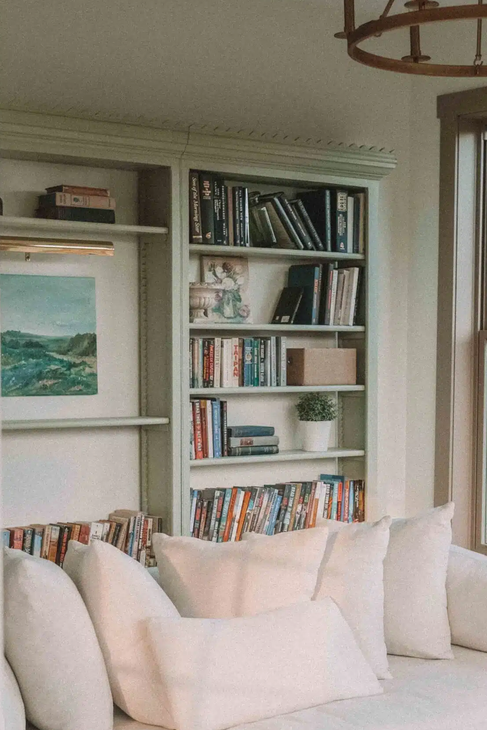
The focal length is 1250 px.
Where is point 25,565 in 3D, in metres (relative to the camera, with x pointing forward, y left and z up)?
(3.15, 0.55, -0.50)

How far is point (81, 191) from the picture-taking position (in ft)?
15.6

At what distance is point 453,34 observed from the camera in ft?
18.4

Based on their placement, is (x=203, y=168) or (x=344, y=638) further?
(x=203, y=168)

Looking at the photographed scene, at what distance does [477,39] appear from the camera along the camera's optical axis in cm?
330

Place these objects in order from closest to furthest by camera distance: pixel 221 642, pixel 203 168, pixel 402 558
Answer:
1. pixel 221 642
2. pixel 402 558
3. pixel 203 168

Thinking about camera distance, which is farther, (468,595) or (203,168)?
(203,168)

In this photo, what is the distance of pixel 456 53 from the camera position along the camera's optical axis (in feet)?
18.3

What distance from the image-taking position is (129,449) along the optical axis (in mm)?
5091

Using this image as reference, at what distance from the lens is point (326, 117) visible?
5672 mm

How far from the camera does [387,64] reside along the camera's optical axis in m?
3.27

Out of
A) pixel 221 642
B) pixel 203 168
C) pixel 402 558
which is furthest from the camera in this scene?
pixel 203 168

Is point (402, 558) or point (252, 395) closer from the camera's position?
point (402, 558)

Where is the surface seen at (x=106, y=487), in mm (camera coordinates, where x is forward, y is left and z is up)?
(5038, 547, -493)

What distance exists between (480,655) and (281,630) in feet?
2.82

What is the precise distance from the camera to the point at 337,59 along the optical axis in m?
5.68

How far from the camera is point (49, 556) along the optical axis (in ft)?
15.5

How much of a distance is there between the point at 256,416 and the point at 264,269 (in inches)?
25.1

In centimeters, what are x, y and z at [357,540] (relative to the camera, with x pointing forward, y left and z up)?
(381, -35, -54)

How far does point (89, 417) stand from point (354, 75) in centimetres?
201

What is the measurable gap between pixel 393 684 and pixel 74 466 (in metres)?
1.85

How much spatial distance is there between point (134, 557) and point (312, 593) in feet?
4.72

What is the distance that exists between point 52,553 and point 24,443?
0.44m
